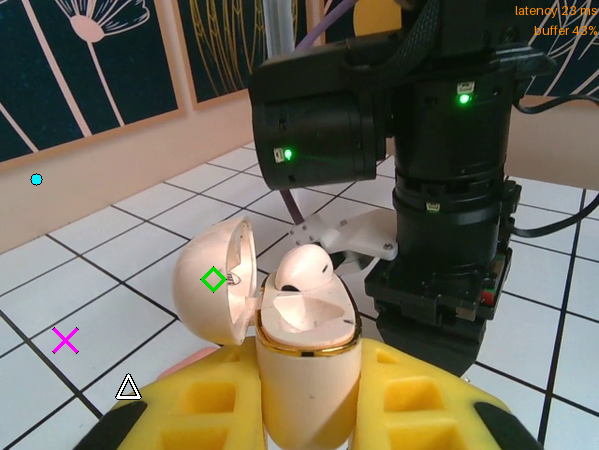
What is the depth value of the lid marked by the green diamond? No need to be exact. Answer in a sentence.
The camera sees the lid marked by the green diamond at a depth of 66 mm.
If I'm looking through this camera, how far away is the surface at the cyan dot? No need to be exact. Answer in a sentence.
The distance between the camera and the surface at the cyan dot comes out to 497 mm.
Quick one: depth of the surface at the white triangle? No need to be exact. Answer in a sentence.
The distance between the lens and the surface at the white triangle is 297 mm.
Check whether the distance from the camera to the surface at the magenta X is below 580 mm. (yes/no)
Yes.
